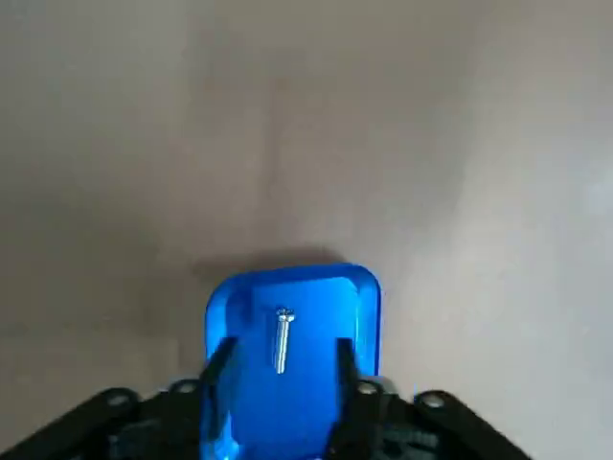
Locate a small blue tray and estimate the distance from the camera (m). -> <327, 294>, 0.19 m
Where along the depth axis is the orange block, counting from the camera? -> I'd need a view that shows the orange block, and this one doesn't.
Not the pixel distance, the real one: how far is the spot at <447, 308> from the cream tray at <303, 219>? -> I can't spot any cream tray.
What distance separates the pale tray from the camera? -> I can't tell, because I don't see any pale tray.
